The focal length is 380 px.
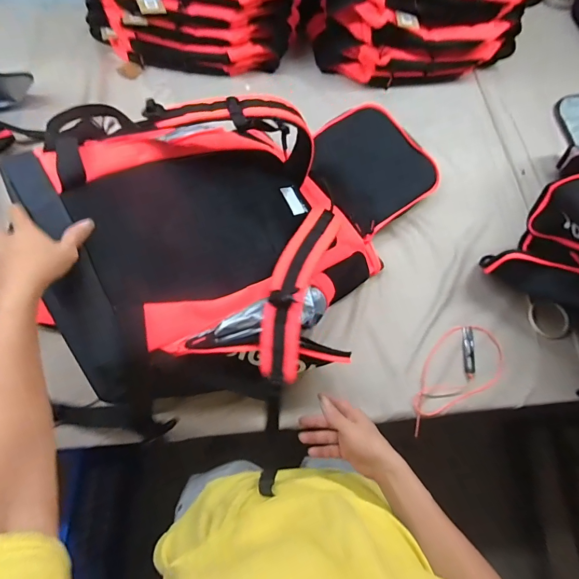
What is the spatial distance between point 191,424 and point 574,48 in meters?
1.371

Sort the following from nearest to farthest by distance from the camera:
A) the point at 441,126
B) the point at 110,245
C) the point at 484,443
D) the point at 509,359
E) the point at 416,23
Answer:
the point at 110,245 → the point at 509,359 → the point at 416,23 → the point at 441,126 → the point at 484,443

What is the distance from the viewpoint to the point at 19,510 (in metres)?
0.299

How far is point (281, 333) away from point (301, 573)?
31.7 centimetres

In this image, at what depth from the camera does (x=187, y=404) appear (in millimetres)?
664

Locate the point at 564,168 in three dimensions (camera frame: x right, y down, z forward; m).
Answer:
(0.643, -0.282, 0.885)

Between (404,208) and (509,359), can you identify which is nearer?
(509,359)

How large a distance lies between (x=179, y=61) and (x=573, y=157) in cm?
98.4

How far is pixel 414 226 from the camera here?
870 millimetres

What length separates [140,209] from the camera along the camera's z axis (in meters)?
0.619

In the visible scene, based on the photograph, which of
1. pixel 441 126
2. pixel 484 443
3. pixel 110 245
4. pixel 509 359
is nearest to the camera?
pixel 110 245

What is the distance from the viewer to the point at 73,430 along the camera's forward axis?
26.47 inches

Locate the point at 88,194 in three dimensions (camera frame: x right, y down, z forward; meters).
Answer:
(-0.299, -0.142, 0.565)

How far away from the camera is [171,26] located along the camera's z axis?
2.920 ft

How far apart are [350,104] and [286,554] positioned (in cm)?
98.5

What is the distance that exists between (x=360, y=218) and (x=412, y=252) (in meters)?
0.140

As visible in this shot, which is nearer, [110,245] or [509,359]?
[110,245]

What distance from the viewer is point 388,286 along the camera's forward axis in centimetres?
81.3

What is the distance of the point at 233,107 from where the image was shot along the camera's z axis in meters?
0.615

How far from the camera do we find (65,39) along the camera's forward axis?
992 millimetres

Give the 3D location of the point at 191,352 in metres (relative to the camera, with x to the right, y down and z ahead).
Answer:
(-0.147, 0.094, 0.570)

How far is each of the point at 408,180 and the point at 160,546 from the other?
841 mm

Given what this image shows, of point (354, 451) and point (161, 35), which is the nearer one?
point (354, 451)
